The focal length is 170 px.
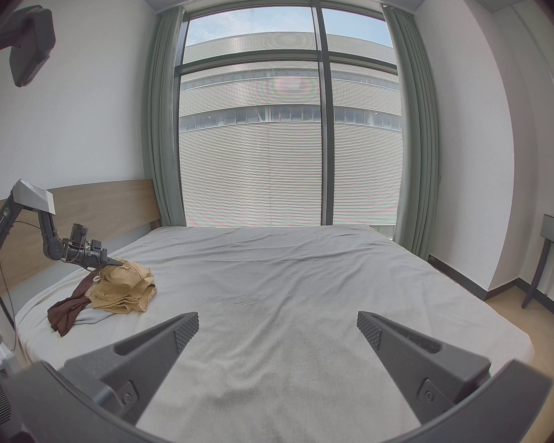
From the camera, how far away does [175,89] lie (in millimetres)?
1324

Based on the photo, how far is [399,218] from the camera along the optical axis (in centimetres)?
138.8

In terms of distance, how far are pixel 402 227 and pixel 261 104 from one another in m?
1.730

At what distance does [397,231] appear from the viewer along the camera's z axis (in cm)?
140.3

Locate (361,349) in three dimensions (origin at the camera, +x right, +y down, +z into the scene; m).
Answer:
(0.202, 0.304, 0.318)

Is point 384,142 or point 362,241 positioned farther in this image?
point 384,142

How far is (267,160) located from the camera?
1519mm

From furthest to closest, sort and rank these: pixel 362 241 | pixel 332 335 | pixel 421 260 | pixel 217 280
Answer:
pixel 362 241 → pixel 421 260 → pixel 217 280 → pixel 332 335

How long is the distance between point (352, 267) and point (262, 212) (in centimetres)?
104.9

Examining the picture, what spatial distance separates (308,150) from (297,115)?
346 mm

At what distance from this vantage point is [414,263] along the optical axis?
70.4 centimetres

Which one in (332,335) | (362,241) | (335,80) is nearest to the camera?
(332,335)

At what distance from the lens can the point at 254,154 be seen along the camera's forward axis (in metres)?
1.506

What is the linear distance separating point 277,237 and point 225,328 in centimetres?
80.7

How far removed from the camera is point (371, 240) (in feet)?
3.517

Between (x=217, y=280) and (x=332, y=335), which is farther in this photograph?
(x=217, y=280)

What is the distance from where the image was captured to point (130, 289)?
47.6cm

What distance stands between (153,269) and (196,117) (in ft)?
4.771

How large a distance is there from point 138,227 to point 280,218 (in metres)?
1.281

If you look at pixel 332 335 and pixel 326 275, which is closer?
pixel 332 335

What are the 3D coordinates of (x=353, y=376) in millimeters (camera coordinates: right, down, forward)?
(160, 320, 253)

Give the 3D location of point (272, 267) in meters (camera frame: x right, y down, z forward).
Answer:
(-0.023, 0.210, 0.759)

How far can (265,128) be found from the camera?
1.454m
